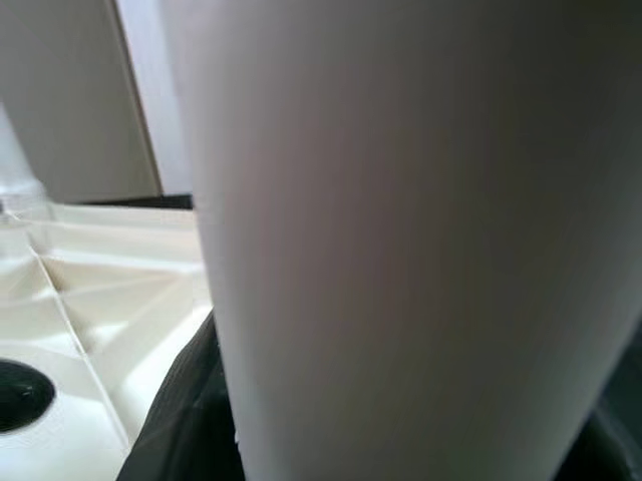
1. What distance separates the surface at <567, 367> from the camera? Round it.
6 cm.
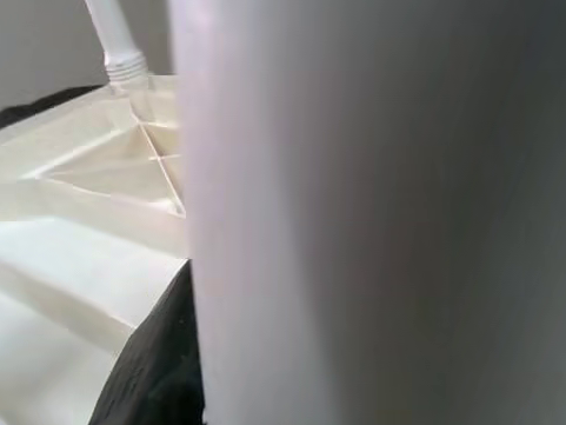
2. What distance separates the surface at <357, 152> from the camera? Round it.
5 cm.
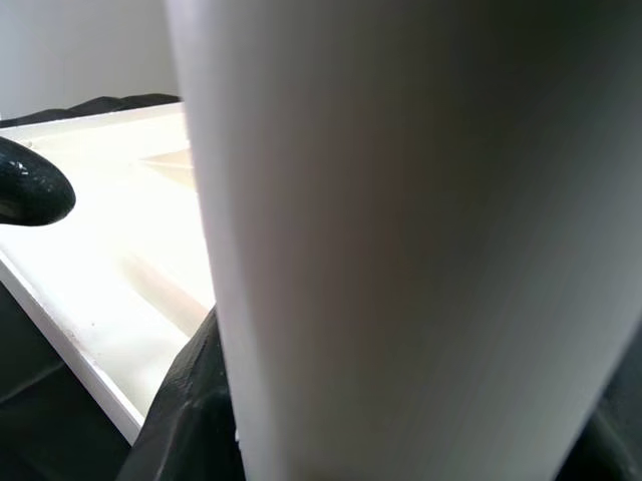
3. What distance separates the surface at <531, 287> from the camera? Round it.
5 cm.
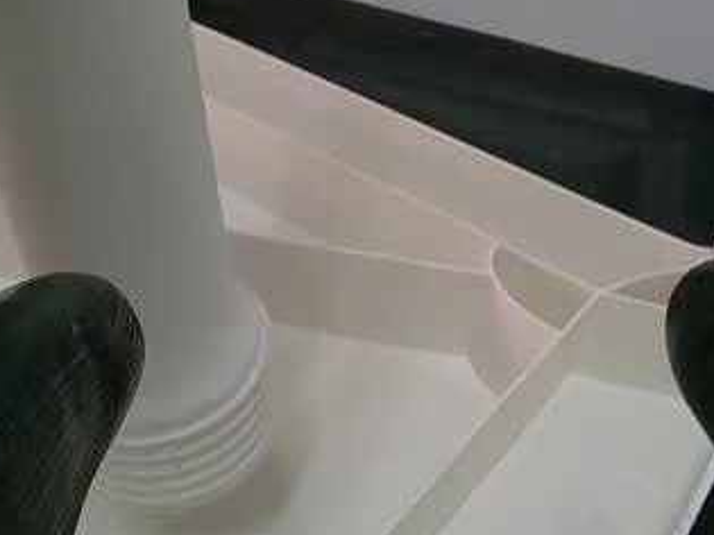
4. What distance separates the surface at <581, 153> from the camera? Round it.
47 cm.
